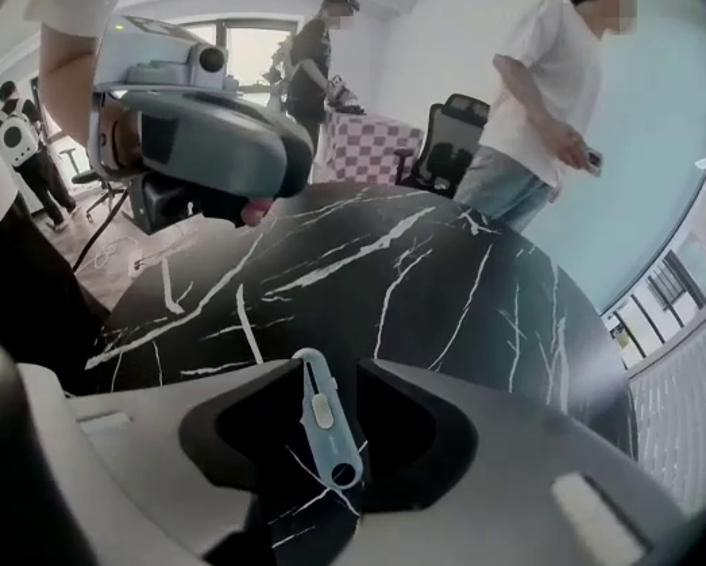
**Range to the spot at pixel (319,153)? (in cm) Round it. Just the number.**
135

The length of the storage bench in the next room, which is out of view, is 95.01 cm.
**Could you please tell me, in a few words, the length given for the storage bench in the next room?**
95.01 cm

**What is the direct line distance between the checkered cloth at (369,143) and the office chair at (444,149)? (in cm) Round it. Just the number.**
61

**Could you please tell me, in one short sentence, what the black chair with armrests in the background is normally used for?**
It is normally used for sitting on, often while working at a desk.

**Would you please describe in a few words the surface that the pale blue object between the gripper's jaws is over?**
A black tabletop with white marble-like veins

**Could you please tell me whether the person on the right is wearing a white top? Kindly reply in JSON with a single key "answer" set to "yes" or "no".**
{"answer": "yes"}

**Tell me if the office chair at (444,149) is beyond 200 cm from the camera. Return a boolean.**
False

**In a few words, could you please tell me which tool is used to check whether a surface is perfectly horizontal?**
A spirit level

